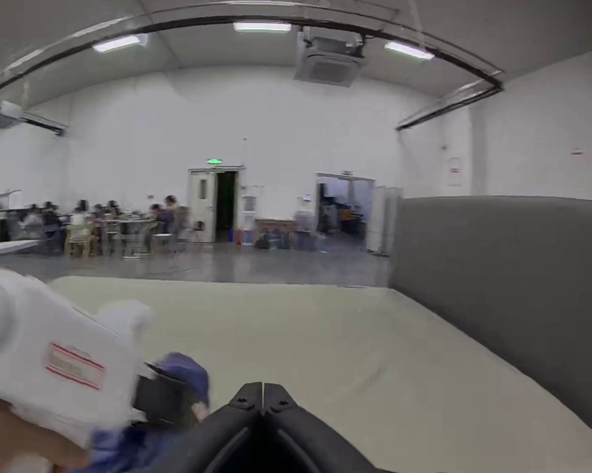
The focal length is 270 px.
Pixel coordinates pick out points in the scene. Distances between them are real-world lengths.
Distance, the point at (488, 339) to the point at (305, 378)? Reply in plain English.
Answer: They're about 0.66 metres apart.
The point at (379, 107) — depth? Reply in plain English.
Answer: It's 7.49 metres away.
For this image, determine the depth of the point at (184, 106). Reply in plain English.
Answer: 6.70 metres or so.
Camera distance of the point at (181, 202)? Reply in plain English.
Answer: That's 6.90 metres.
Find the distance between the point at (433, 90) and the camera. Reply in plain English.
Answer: The depth is 7.19 metres.
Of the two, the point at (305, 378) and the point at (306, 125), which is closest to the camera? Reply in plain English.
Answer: The point at (305, 378).
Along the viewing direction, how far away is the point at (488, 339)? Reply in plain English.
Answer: The camera is 0.71 metres from the point at (488, 339).
